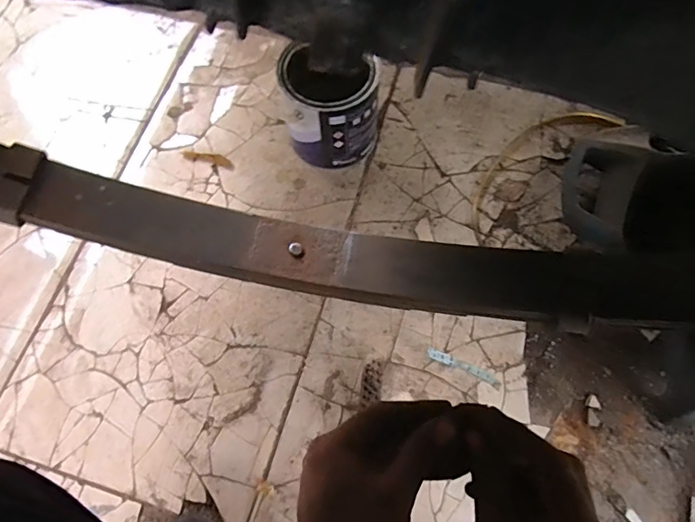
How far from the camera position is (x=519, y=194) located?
76.1cm

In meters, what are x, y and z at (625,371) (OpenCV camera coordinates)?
(0.392, 0.156, 0.675)

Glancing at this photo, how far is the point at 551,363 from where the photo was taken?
68.5 cm

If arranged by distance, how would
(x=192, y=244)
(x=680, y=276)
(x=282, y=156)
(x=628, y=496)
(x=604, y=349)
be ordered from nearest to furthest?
(x=680, y=276) → (x=192, y=244) → (x=628, y=496) → (x=604, y=349) → (x=282, y=156)

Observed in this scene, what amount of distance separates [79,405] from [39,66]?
574mm

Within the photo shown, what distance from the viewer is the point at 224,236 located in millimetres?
479

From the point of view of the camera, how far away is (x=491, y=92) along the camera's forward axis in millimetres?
817

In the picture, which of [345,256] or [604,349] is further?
[604,349]

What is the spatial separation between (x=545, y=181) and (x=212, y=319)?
56.1 cm

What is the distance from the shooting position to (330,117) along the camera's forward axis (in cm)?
66.6

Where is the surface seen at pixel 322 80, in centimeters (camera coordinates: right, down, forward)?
(-4.0, -28.6, 75.7)

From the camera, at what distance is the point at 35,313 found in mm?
708

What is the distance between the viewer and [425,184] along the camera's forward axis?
0.772m

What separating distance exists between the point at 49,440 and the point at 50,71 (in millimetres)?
604

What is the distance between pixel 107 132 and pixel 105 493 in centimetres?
57.2

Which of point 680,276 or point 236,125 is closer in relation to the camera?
point 680,276

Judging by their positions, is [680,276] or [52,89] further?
[52,89]

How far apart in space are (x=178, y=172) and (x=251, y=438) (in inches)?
17.36

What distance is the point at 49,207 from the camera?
44.5 cm

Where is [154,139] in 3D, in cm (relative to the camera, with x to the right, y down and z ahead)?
(-32.9, -20.6, 81.3)

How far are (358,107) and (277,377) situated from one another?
399mm

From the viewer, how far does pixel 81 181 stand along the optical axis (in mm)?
453

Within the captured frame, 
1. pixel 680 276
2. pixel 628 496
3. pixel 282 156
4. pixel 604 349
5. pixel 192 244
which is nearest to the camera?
pixel 680 276
